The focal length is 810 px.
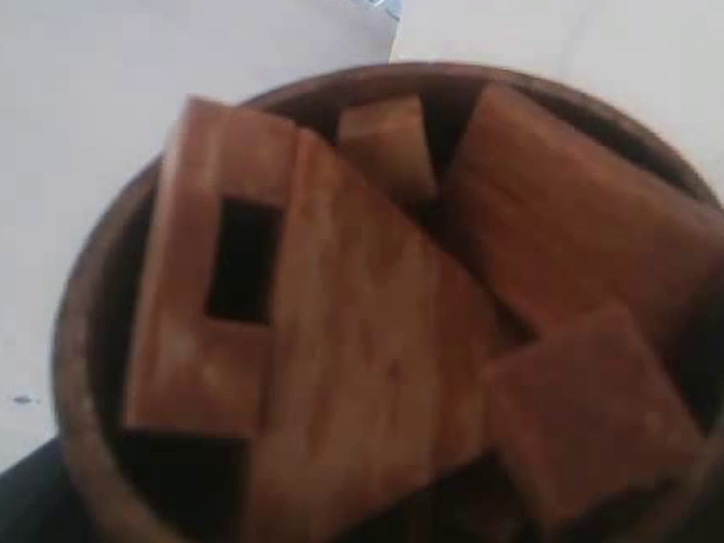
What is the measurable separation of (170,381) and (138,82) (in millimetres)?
543

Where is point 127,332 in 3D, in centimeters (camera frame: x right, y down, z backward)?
(-2.6, 0.7, -9.4)

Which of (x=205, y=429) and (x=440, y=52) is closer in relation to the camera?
(x=205, y=429)

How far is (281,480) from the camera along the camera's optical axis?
8.0 centimetres

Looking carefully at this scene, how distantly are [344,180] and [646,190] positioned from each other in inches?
1.34

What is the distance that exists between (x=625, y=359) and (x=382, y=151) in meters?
0.040

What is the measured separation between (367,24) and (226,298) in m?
0.634

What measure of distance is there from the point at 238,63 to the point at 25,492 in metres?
0.568

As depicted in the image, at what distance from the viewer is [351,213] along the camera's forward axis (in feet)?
0.307

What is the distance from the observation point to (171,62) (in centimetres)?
59.7

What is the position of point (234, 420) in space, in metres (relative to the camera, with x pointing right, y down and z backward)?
(-0.012, 0.014, -0.079)

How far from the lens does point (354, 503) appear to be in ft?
0.270

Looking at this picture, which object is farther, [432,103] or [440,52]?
[440,52]

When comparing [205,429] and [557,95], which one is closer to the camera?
[205,429]

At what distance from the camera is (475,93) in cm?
10.5

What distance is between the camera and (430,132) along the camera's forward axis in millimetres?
110

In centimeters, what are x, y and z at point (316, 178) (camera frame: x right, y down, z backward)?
(-0.5, -1.1, -9.3)

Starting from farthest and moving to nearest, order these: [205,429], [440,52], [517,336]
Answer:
[440,52], [517,336], [205,429]

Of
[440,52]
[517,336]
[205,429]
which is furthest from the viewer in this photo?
[440,52]

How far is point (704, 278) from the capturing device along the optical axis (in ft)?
0.277

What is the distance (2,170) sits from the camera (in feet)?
1.742

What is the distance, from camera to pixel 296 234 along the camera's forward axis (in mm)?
89

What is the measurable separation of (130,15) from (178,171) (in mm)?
548
